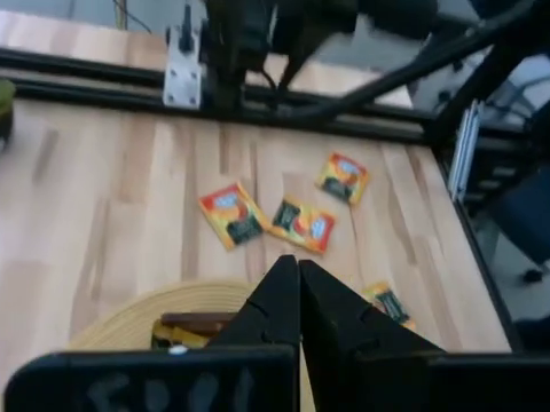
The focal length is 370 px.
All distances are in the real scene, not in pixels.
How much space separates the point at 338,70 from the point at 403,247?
1.167 feet

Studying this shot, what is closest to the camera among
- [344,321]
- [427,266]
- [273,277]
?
[344,321]

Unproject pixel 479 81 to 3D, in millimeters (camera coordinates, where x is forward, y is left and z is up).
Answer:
(532, -291, 177)

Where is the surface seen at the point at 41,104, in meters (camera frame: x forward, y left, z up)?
(0.481, 0.308, 0.134)

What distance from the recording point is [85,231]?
15.96 inches

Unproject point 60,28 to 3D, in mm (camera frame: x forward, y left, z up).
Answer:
(558, 329, 273)

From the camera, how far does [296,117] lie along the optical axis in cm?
56.0

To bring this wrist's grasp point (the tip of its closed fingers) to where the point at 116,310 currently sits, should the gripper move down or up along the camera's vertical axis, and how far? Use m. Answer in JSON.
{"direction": "down", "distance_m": 0.085}

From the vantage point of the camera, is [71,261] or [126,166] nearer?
[71,261]

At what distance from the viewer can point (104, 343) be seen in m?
0.348

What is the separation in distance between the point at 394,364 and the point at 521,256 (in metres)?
1.889

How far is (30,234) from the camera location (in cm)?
38.8

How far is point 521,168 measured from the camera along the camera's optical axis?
696 mm

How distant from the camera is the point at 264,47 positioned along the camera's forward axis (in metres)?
0.436

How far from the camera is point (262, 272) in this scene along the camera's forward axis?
1.425ft

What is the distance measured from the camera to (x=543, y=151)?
26.89 inches

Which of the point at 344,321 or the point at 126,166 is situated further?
the point at 126,166

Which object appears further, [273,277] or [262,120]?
[262,120]

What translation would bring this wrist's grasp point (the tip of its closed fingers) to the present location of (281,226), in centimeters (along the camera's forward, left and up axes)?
(36.3, 0.0, -0.5)

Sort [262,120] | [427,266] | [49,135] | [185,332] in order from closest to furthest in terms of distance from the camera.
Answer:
[185,332], [49,135], [427,266], [262,120]

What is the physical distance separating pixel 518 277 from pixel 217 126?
5.245 feet

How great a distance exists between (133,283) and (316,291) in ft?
1.149

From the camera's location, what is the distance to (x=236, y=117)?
0.546m

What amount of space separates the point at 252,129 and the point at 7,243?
33.9 cm

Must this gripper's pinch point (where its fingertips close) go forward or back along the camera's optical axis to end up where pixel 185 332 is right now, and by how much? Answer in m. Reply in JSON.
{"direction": "forward", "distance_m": 0.216}

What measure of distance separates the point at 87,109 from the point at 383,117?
0.457 meters

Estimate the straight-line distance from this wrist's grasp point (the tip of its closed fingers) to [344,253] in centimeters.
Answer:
37.8
